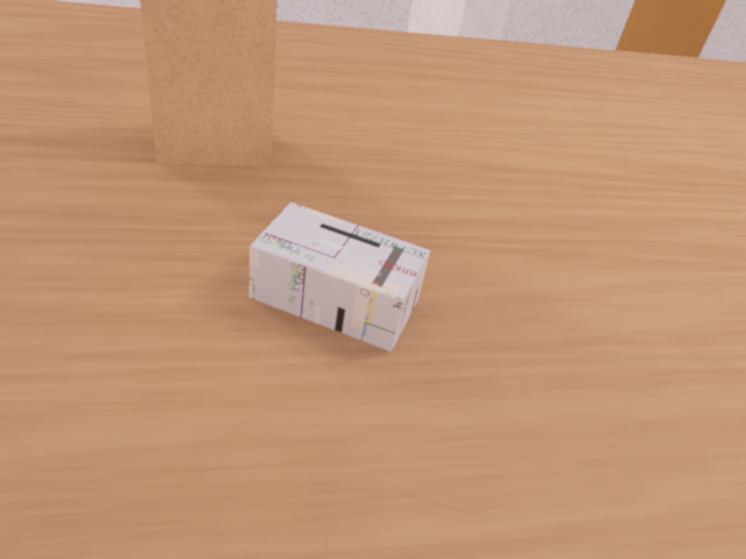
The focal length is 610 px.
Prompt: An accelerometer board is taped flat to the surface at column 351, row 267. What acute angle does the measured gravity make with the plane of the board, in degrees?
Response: approx. 90 degrees

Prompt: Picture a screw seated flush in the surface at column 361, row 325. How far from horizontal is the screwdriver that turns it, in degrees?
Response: approx. 0 degrees

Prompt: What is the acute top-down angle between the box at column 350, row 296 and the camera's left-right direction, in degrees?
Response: approx. 21 degrees

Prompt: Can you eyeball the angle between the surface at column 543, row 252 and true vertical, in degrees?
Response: approx. 90 degrees

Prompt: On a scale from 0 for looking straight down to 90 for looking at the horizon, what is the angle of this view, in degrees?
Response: approx. 50 degrees

